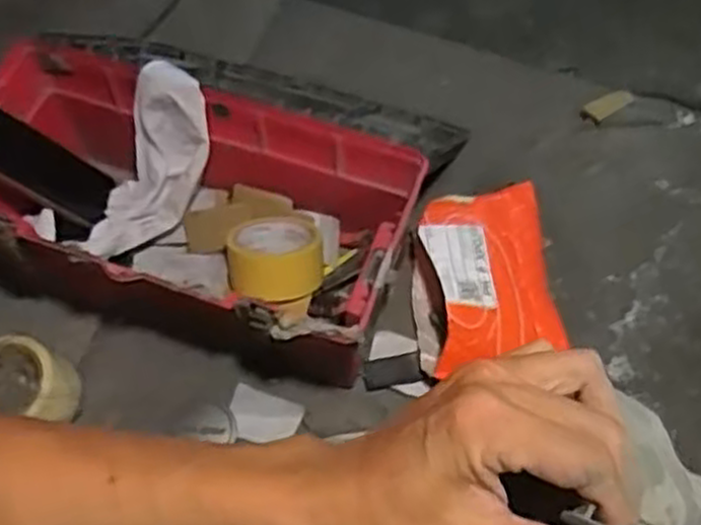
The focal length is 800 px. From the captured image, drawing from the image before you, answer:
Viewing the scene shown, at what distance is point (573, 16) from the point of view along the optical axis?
107.7cm

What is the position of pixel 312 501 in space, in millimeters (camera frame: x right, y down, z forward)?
(-15, 93, 306)

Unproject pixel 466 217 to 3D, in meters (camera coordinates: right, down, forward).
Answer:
(0.120, -0.047, 0.823)

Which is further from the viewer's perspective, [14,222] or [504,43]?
[504,43]

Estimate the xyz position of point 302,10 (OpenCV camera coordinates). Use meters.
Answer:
(-0.061, -0.336, 1.103)

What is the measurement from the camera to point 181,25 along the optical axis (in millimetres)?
1107

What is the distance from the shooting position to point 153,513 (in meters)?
0.329

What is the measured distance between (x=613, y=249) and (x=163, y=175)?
49.9 cm

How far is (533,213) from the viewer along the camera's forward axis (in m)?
0.857

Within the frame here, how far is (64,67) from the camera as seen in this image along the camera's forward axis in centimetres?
84.5

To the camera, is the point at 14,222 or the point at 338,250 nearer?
the point at 14,222

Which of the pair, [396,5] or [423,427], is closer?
[423,427]

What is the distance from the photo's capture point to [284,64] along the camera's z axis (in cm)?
105.7

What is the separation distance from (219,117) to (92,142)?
191 mm

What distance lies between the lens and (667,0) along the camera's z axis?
3.437 ft

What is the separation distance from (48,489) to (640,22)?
0.965 metres

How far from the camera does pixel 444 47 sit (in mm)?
1027

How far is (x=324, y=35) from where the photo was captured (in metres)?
1.080

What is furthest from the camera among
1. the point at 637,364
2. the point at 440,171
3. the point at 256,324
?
the point at 440,171

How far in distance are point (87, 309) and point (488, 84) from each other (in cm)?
53.7

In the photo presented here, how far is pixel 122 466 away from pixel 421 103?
2.412ft

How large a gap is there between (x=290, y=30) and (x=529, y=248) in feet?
1.594

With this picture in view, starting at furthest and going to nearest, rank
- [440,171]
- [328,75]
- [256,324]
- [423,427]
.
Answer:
1. [328,75]
2. [440,171]
3. [256,324]
4. [423,427]
